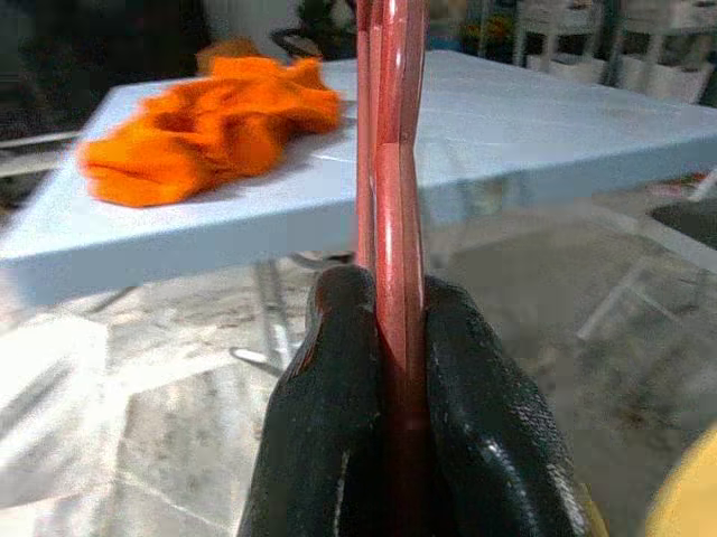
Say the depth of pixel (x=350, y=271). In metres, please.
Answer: 0.090
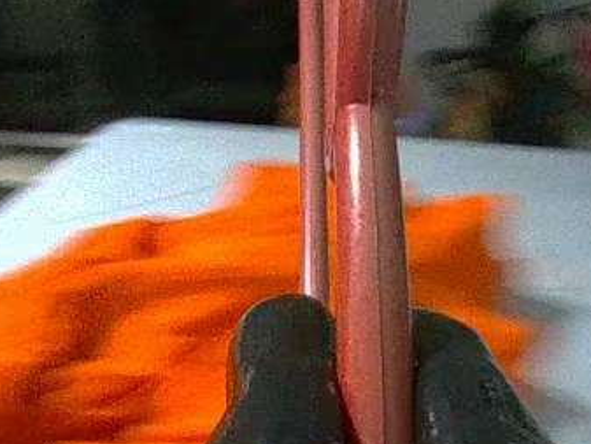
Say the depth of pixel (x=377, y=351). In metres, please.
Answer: 0.071
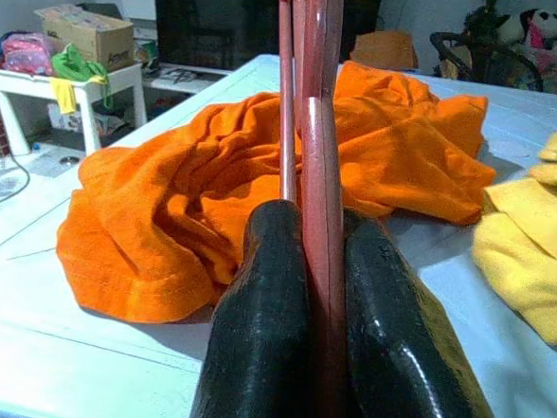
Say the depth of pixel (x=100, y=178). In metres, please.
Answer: 0.204
